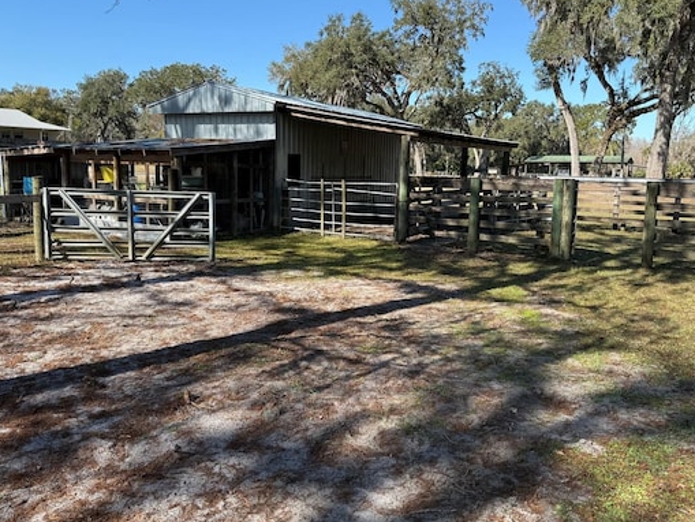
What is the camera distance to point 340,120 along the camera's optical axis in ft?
44.0

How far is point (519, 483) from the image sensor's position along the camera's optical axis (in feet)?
9.96

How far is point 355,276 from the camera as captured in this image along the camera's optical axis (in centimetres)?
878

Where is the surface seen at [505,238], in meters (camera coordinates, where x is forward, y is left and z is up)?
(11.10, -3.12, 0.45)

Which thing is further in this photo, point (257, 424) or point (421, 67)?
point (421, 67)

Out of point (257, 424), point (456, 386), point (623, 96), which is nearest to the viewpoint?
point (257, 424)

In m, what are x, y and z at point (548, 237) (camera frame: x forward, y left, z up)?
(11.71, -4.16, 0.50)

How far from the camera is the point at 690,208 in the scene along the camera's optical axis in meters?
8.92

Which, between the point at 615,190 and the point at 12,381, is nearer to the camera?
the point at 12,381

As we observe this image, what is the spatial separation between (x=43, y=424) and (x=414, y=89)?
3138 centimetres

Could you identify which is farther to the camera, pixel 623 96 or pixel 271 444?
pixel 623 96

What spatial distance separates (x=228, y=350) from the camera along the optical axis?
509 cm

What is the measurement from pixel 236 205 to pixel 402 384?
10187 millimetres

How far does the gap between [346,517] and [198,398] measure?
67.2 inches

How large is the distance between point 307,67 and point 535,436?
33.9 meters

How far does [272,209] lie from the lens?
1452 cm

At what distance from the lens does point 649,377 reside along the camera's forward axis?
15.2 feet

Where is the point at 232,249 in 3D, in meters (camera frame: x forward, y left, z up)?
(11.21, 2.29, 0.24)

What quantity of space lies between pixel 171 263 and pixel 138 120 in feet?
177

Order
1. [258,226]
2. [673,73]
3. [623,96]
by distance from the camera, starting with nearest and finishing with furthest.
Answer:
[258,226], [673,73], [623,96]

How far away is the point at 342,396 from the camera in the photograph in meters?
4.10

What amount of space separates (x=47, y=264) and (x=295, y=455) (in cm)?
720

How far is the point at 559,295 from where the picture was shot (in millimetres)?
7734
